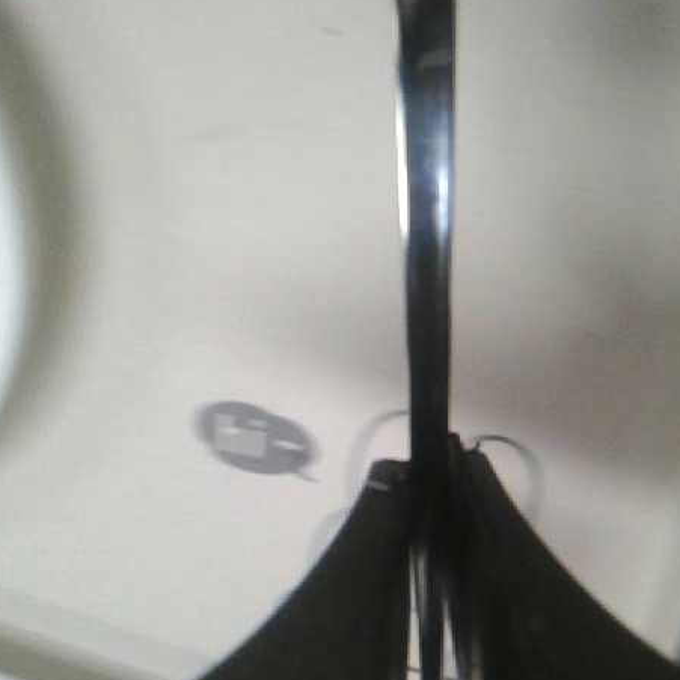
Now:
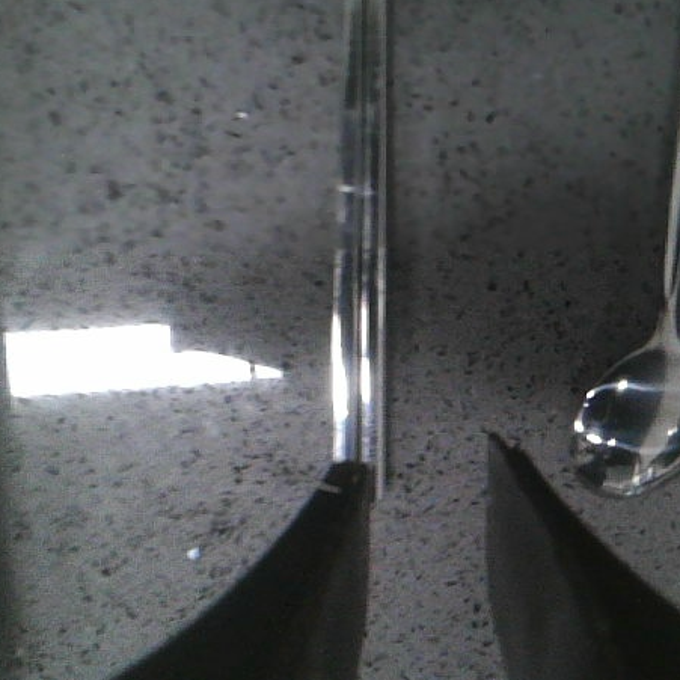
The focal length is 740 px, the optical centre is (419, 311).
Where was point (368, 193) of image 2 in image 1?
out of view
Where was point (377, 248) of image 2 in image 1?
out of view
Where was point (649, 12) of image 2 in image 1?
out of view
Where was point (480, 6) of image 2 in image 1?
out of view
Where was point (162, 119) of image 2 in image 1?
out of view
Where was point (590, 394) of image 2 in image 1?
out of view
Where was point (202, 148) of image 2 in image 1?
out of view
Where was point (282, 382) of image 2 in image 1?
out of view
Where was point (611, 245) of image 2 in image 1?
out of view
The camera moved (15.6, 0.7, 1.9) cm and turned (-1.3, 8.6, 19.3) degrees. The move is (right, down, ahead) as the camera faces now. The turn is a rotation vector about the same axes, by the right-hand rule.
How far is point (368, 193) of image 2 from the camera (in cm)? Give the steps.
In image 1: out of view, so can't triangulate
Depth ≈ 18.0 cm
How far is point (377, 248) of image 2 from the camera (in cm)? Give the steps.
In image 1: out of view, so can't triangulate
Depth ≈ 18.2 cm
